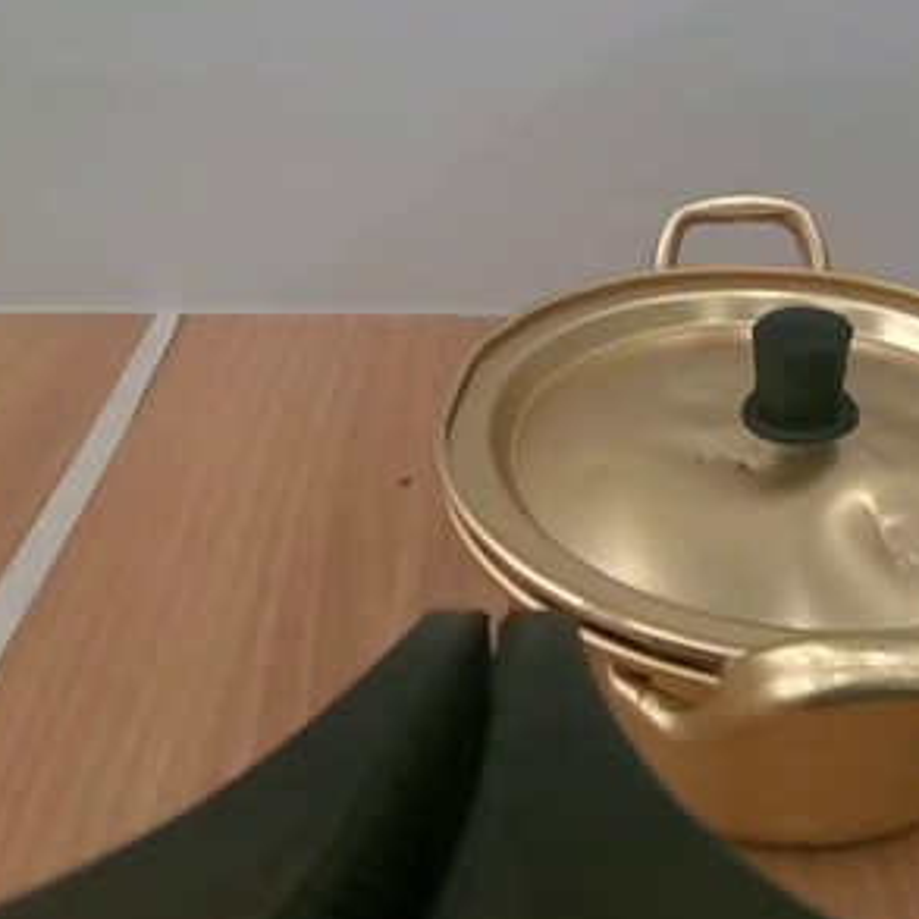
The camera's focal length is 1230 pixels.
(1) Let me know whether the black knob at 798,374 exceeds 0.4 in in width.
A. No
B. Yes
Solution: B
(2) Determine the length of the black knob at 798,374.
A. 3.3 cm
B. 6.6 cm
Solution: A
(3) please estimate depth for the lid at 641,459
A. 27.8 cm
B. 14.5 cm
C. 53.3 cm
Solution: A
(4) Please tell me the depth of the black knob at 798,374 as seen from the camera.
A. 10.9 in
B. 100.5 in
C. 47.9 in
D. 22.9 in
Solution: A
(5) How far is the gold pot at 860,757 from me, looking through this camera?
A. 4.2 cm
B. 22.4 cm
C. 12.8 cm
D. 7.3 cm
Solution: B
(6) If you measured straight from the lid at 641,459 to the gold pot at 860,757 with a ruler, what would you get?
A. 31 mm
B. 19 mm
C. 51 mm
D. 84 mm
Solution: D
